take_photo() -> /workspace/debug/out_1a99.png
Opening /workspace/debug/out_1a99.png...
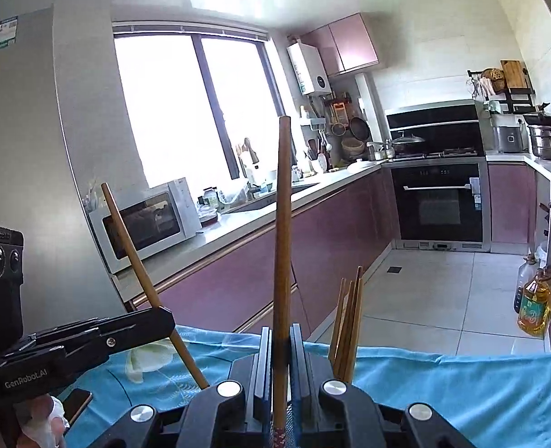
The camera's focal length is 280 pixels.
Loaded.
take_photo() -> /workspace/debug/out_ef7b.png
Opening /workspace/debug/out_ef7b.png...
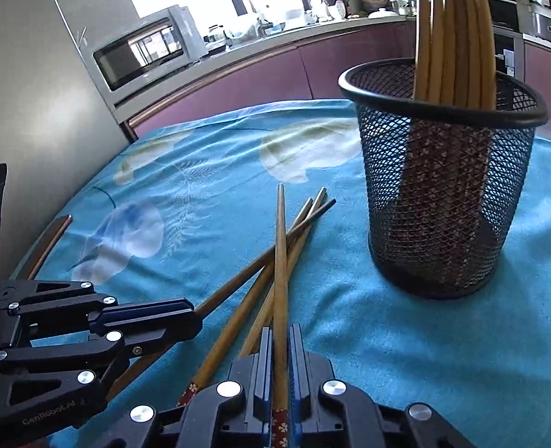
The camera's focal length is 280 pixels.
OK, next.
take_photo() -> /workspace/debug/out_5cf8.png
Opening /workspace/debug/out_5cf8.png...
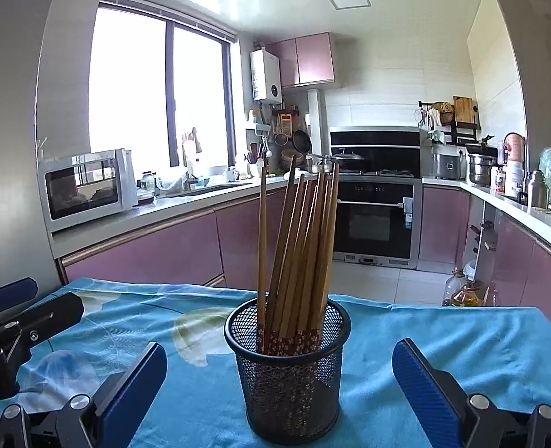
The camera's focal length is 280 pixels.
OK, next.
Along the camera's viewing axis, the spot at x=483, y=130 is 77.0 inches out.
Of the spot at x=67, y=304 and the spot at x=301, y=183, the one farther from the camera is the spot at x=301, y=183.
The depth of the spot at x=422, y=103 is 91.2 inches.
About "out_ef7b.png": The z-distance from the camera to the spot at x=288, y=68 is 38.2 inches.
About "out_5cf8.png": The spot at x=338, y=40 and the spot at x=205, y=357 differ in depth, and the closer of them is the spot at x=205, y=357.
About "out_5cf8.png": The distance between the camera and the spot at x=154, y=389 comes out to 3.4 inches.
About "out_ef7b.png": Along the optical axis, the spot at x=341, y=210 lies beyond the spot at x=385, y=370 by 3.4 inches.
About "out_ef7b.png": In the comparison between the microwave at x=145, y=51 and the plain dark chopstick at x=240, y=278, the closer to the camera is the plain dark chopstick.
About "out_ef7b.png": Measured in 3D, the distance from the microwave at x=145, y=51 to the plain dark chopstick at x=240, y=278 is 37.2 inches.
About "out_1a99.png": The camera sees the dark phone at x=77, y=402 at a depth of 14.3 inches.
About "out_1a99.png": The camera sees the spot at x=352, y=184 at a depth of 72.2 inches.
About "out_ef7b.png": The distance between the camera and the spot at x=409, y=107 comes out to 2.8 inches.
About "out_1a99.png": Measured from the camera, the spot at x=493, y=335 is 40.9 inches away.
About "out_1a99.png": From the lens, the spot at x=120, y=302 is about 25.1 inches away.
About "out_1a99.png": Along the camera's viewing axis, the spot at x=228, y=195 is 67.3 inches out.
